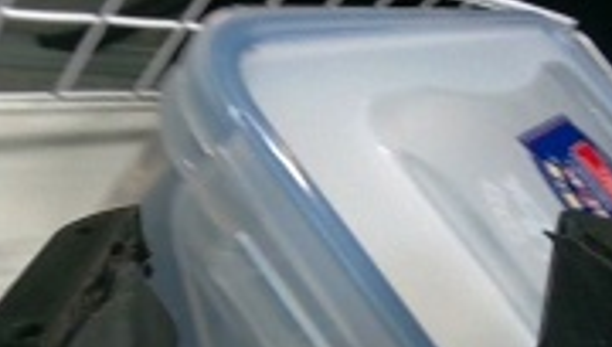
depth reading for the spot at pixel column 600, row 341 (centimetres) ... 8.7
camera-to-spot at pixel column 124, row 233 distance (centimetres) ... 8.7
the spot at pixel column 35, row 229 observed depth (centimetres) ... 15.6
